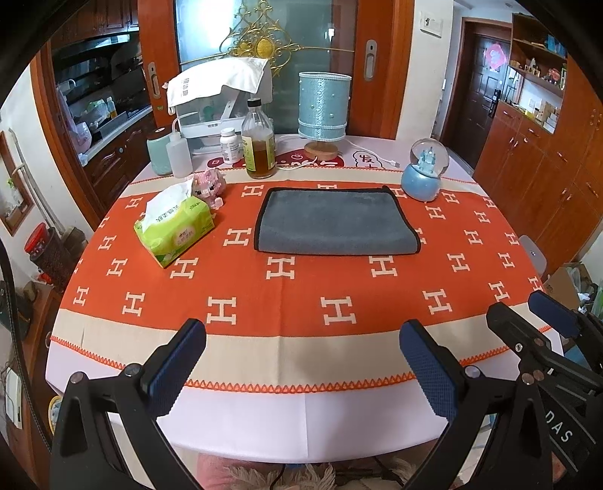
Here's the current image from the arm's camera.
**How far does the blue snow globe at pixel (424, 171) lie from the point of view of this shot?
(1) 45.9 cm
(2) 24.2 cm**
(1) 45.9 cm

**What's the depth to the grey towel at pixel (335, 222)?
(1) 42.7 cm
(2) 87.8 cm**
(1) 42.7 cm

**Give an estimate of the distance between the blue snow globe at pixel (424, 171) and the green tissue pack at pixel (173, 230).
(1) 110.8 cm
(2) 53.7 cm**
(2) 53.7 cm

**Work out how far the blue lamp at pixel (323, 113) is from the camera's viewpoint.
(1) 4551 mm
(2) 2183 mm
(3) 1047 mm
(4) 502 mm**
(4) 502 mm

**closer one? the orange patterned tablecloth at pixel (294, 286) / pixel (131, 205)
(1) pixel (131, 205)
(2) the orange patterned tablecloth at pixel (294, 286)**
(2) the orange patterned tablecloth at pixel (294, 286)

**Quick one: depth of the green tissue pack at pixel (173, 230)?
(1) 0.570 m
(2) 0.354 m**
(2) 0.354 m

